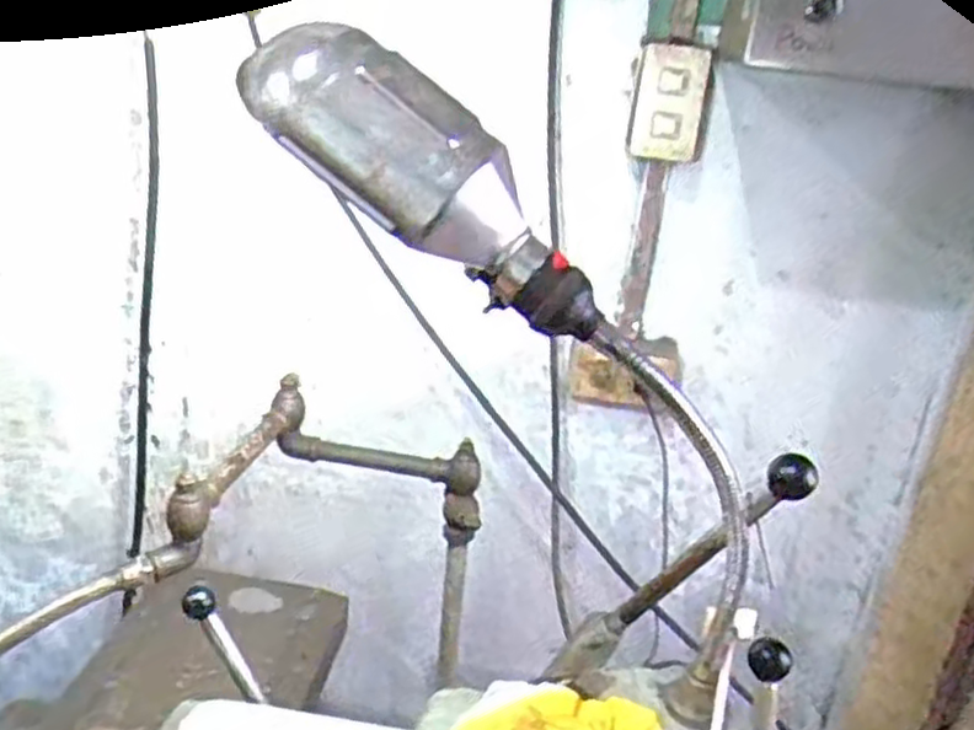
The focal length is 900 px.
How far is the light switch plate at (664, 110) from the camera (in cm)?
94.8
